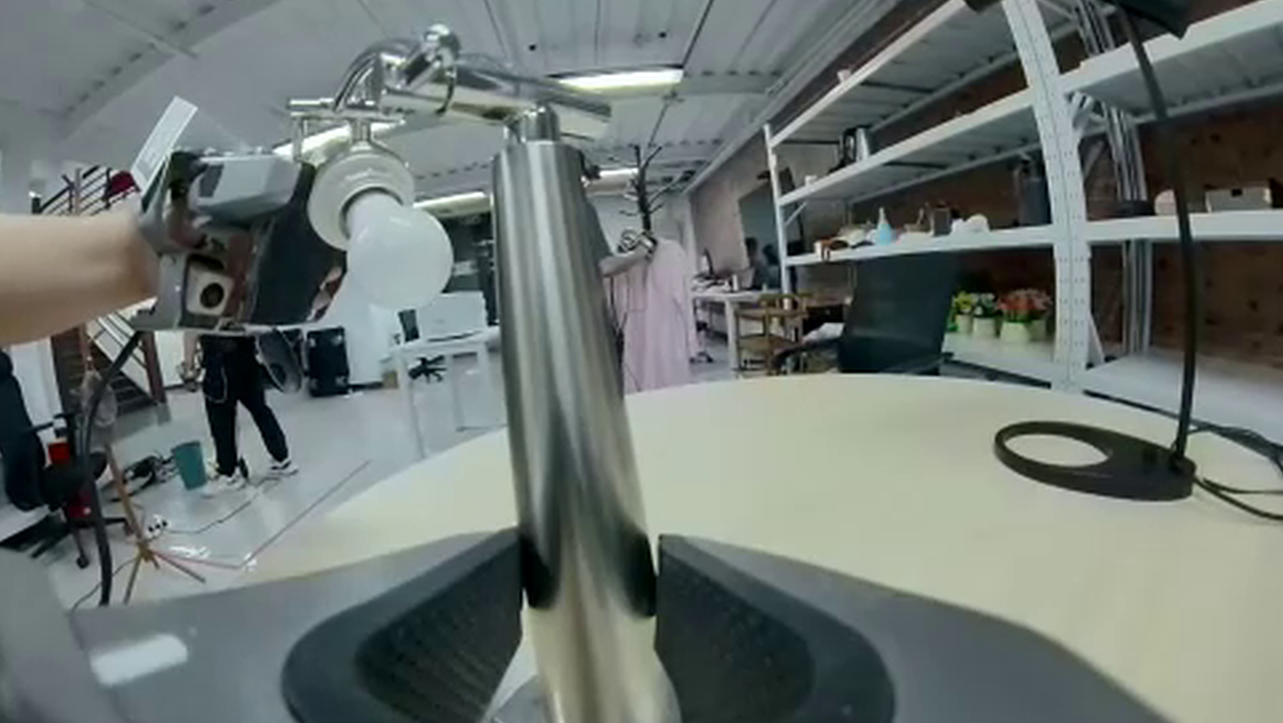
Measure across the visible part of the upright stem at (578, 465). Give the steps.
Physical size ~ 2.7 cm
Edges: (514, 476), (633, 457)
Apparent size = sqrt((633 - 514)**2 + (476 - 457)**2) = 121 px
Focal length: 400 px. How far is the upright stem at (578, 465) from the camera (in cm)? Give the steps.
Depth = focal length * physical size / apparent size = 400 * 2.7 / 121 = 8.9 cm
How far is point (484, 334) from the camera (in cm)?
231.8
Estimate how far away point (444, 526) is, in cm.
34.4
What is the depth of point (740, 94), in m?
3.30
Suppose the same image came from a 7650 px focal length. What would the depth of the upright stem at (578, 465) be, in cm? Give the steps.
Depth = focal length * physical size / apparent size = 7650 * 2.7 / 121 = 170.7 cm
